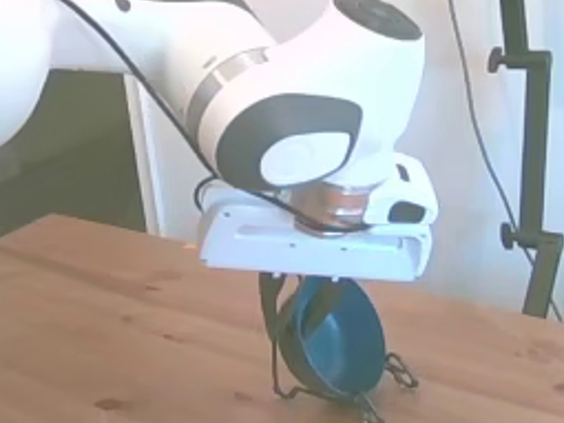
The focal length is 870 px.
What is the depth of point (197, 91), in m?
0.61
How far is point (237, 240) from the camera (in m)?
0.72
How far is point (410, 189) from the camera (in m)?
0.70
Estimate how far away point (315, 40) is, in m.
0.60
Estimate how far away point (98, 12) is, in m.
0.61
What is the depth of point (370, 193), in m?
0.67
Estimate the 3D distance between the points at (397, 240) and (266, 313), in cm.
14.0
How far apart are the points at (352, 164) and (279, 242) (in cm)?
11.3
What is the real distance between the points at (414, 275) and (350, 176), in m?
0.15
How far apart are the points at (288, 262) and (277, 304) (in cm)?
6.0
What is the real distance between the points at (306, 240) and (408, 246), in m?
0.09
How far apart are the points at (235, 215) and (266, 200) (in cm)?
2.8
